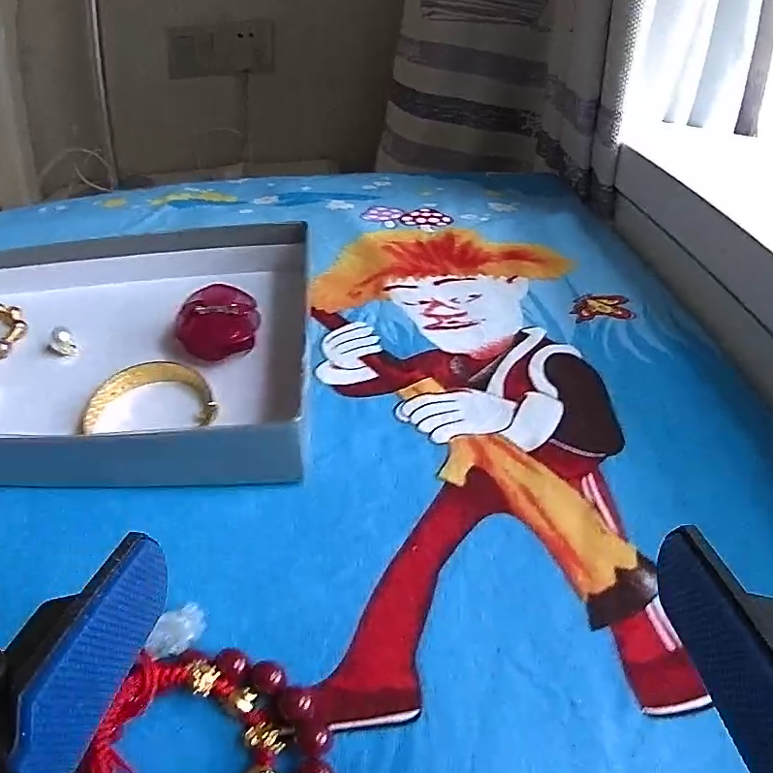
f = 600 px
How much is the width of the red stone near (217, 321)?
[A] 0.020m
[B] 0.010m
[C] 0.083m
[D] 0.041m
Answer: [D]
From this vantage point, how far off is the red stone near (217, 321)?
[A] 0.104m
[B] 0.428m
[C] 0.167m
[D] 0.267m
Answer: [D]
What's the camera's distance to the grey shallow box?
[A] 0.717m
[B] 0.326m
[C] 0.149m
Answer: [B]
